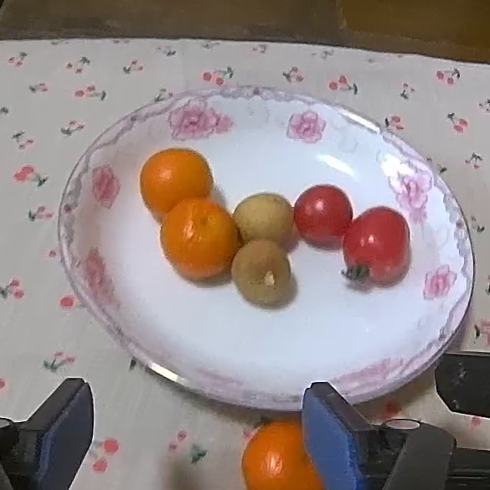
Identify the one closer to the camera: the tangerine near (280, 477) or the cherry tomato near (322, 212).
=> the tangerine
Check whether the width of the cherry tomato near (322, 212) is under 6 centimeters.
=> yes
